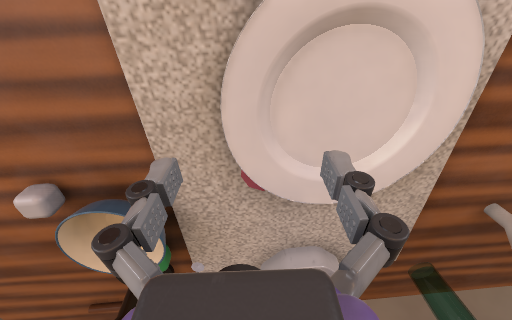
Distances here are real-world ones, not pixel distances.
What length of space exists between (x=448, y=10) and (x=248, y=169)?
0.232 m

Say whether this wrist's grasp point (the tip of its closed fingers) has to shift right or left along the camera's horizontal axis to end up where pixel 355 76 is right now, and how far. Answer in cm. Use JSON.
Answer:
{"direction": "right", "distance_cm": 10.3}

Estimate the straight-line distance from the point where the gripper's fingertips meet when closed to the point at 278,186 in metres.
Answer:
0.158

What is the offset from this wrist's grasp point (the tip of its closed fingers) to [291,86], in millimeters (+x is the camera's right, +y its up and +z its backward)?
(39, 78, -95)

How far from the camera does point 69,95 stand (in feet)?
0.750

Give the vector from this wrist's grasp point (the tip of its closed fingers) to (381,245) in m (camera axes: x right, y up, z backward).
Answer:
(0.047, -0.027, 0.053)

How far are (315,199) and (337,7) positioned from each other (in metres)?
0.213

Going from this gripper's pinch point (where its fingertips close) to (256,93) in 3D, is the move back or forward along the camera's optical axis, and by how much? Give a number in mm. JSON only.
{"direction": "forward", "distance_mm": 86}

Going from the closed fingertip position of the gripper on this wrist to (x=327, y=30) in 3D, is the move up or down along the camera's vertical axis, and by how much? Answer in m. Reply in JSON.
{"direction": "up", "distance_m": 0.119}

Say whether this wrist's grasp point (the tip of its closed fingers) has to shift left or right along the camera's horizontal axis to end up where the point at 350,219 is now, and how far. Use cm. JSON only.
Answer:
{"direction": "right", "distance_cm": 4.3}

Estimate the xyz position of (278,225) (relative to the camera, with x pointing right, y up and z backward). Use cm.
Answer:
(3.5, -10.3, -34.9)

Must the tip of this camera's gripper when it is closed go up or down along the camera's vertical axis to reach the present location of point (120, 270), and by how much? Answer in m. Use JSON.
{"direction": "down", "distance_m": 0.036}

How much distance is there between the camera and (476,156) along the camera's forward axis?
0.309 meters

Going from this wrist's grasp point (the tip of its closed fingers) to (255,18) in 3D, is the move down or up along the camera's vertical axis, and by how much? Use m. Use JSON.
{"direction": "up", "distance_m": 0.118}

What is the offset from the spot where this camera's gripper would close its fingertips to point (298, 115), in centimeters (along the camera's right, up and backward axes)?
(5.0, 5.2, -11.3)

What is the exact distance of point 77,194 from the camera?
299 mm

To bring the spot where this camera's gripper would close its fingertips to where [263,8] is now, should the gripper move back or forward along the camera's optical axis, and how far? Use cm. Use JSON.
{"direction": "forward", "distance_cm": 4.7}

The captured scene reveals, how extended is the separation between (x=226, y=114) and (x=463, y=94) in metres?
0.245

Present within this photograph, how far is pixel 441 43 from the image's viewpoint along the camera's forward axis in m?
0.203

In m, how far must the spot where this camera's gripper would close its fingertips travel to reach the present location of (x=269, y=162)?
0.134
